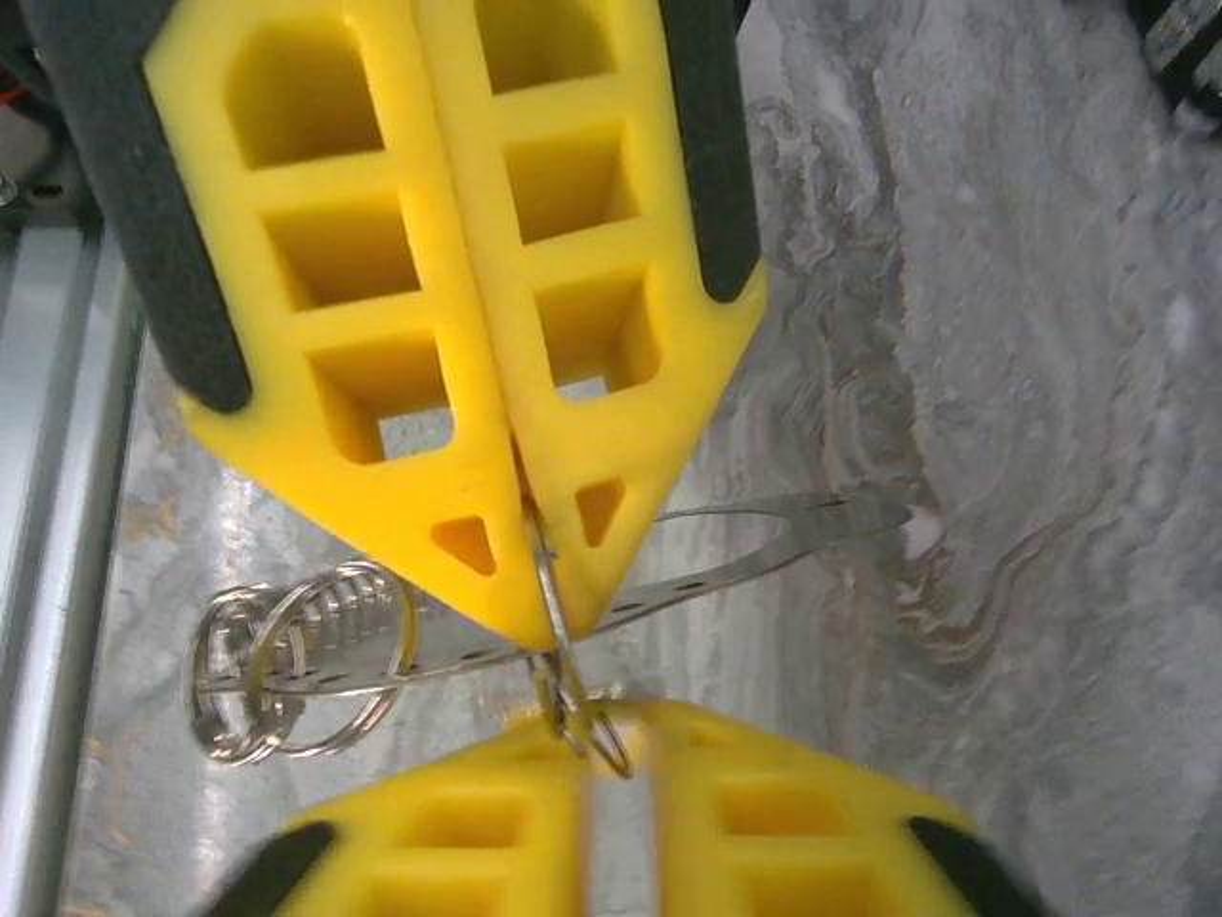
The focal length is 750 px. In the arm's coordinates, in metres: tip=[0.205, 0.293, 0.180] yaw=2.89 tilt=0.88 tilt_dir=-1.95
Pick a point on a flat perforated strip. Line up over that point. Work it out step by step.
Flat perforated strip: at (745, 554)
Spot straight below the gripper: (546, 778)
Error right in the image ≈ 0.072 m
Error up in the image ≈ 0.075 m
Image right, in the arm's axes = (cos(yaw), sin(yaw)) = (cos(2.89), sin(2.89)) = (-0.969, 0.249)
Image up, in the arm's axes = (-sin(yaw), cos(yaw)) = (-0.249, -0.969)
Move = error right × image right + error up × image up = 0.072 × (-0.969, 0.249) + 0.075 × (-0.249, -0.969) = (-0.088, -0.055) m
New position = tip + move = (0.205, 0.293) + (-0.088, -0.055) = (0.117, 0.238) m
Distance to move = √((-0.088)² + (-0.055)²) = 0.104 m
Lined up already (within 0.02 m)? 0.104 ≥ 0.02, so no
